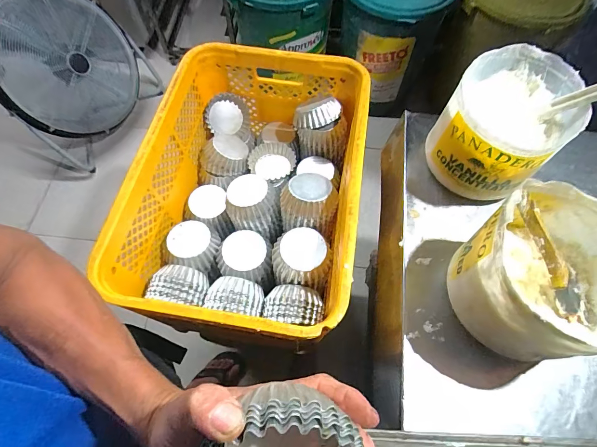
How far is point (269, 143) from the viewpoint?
2.380 feet

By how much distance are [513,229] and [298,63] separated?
485 millimetres

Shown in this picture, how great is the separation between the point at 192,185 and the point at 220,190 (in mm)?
81

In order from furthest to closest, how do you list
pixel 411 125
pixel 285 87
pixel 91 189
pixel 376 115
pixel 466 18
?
1. pixel 376 115
2. pixel 91 189
3. pixel 466 18
4. pixel 285 87
5. pixel 411 125

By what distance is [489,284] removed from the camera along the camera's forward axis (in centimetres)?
34.3

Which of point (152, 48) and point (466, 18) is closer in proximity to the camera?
point (466, 18)

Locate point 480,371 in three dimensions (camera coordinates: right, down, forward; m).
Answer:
(0.224, 0.183, 0.409)

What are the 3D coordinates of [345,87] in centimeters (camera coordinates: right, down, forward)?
(9.6, -28.0, 68.1)

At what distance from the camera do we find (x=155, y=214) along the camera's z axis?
0.575m

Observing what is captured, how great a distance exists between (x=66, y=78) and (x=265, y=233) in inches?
51.97

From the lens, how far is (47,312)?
0.271 meters

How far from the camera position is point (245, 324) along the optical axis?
41.5 cm

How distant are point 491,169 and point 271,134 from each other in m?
0.491

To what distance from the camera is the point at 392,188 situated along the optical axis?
0.641m

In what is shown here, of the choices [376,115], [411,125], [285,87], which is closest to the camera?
[411,125]

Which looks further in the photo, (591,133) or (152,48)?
(152,48)

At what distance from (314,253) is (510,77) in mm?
405

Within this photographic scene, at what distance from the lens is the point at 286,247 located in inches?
21.22

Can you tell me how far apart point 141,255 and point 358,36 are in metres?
1.346

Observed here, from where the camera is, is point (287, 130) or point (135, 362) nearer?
point (135, 362)

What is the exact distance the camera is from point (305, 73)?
676 mm

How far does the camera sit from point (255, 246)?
58.2 cm

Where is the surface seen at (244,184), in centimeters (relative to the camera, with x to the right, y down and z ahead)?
(-10.8, -7.8, 65.9)
